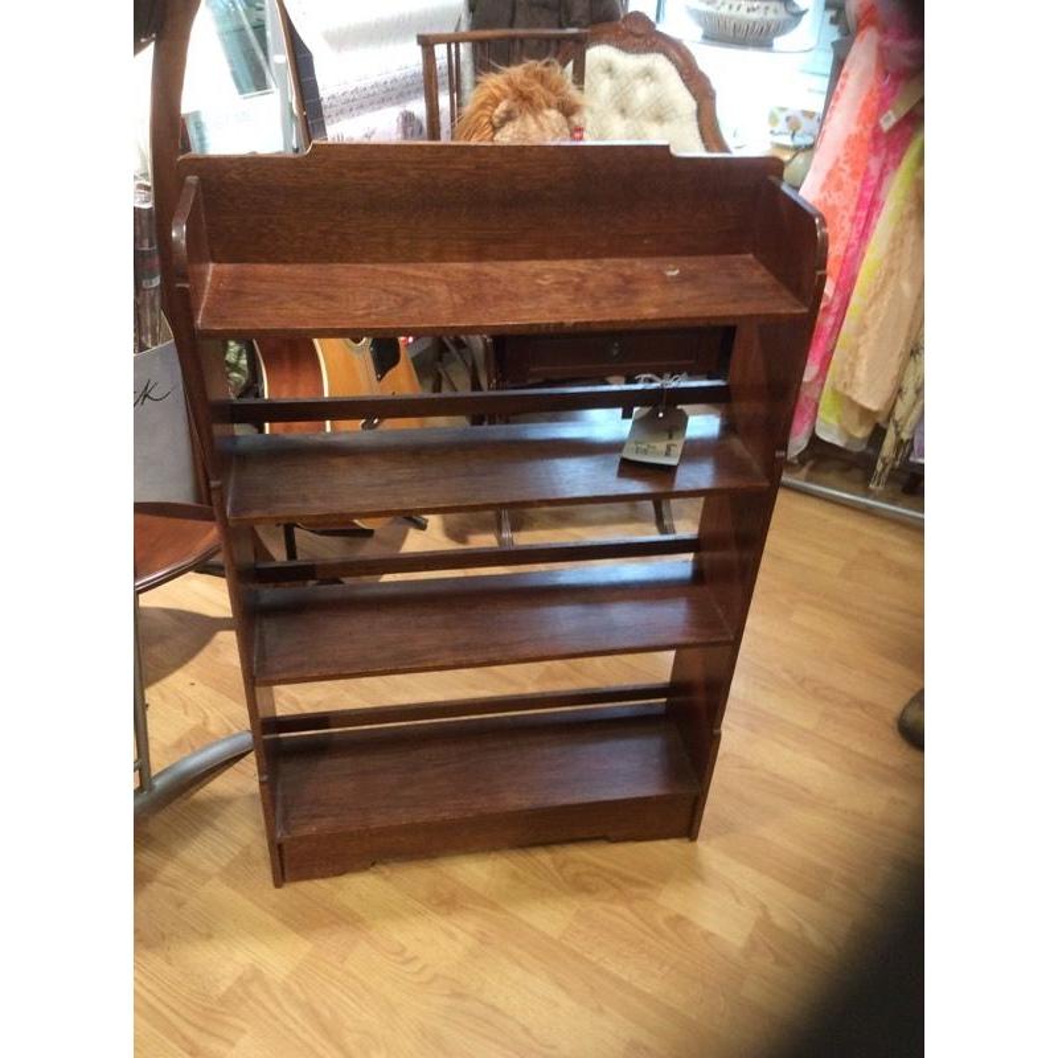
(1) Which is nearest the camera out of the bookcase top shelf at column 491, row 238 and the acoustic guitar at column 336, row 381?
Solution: the bookcase top shelf
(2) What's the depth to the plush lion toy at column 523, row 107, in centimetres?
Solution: 249.1 centimetres
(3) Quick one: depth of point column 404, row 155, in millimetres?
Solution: 1589 millimetres
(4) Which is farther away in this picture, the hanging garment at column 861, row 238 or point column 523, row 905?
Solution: the hanging garment at column 861, row 238
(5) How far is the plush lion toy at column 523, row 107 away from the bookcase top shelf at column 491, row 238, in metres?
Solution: 0.945 metres
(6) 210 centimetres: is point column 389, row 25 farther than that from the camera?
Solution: yes
